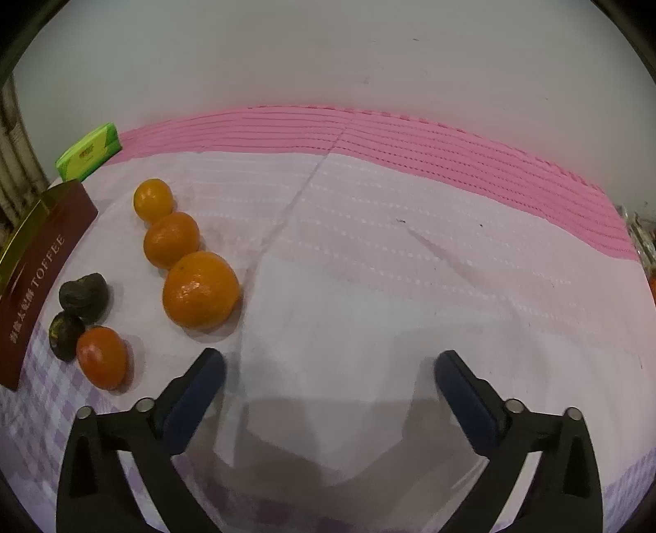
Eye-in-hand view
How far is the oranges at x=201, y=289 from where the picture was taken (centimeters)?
Approximately 10.7cm
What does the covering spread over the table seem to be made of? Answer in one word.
Fabric
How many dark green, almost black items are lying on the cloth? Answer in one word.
Two
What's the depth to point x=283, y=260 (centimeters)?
Approximately 14.9cm
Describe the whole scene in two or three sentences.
A gripper with two dark jaws reaches over a table covered by a pale cloth with a pink striped band and some purple checks. On the left are several orange and dark green fruits or vegetables, along with a small bright green packet and a brown box. The right side of the cloth is mostly empty, and a plain pale surface lies beyond it.
